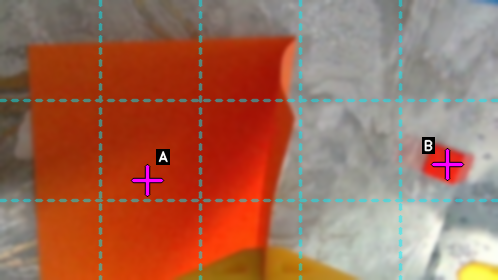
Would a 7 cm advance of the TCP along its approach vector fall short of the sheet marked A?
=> no
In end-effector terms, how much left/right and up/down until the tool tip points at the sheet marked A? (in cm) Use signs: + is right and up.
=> -3.2, 0.6
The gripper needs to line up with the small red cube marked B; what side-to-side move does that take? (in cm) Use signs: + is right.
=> 17.4
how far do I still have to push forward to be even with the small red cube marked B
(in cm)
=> 24.9
